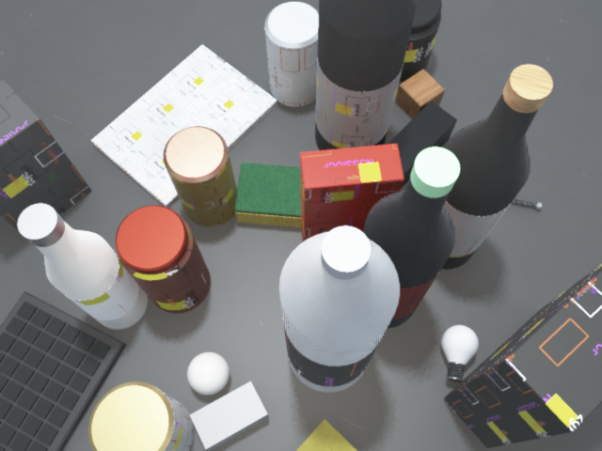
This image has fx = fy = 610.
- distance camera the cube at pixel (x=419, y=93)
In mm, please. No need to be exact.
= 743
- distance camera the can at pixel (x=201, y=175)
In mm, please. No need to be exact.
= 608
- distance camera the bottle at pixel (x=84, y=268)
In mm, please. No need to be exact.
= 528
